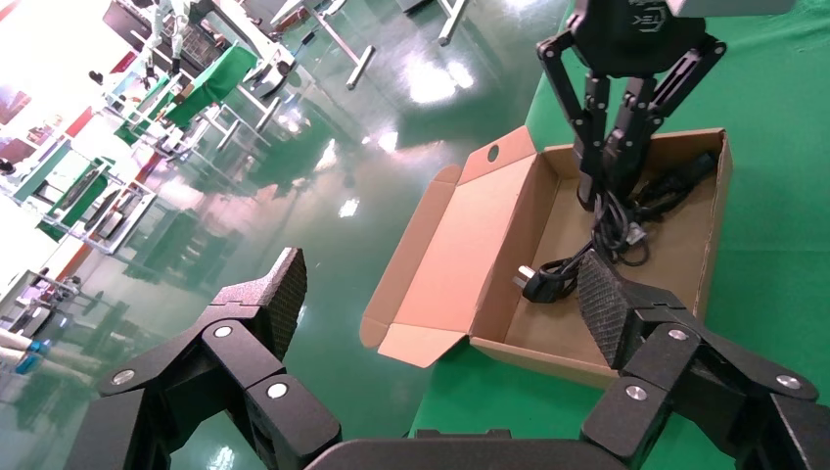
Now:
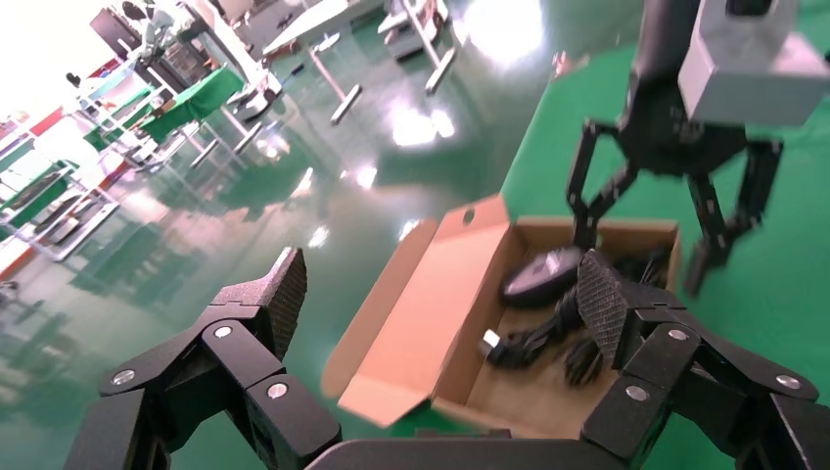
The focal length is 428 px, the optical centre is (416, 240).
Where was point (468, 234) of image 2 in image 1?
[494, 170]
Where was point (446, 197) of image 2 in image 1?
[471, 148]
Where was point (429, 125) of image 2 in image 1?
[446, 78]
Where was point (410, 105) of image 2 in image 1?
[425, 59]
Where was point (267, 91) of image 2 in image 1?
[281, 64]
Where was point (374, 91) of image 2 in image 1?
[387, 50]
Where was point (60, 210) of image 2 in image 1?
[104, 205]
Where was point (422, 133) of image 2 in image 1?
[440, 88]
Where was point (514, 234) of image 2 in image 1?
[542, 163]
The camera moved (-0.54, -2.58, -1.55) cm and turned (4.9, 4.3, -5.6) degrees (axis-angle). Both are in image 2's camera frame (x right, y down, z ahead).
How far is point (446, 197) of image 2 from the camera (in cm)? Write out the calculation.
Match in image 1: (471, 148)
Lens distortion: small
Without the rotation = (471, 148) rotated by (-4.9, -4.3, 5.6) degrees = (445, 190)
Parallax in y = 190 - 197 = -7 px, too small to triangulate
Estimated depth ≈ 204.7 cm
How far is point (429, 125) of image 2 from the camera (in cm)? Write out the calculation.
Match in image 1: (446, 78)
Lens distortion: small
Without the rotation = (446, 78) rotated by (-4.9, -4.3, 5.6) degrees = (427, 121)
Parallax in y = 121 - 125 = -4 px, too small to triangulate
Estimated depth ≈ 262.2 cm
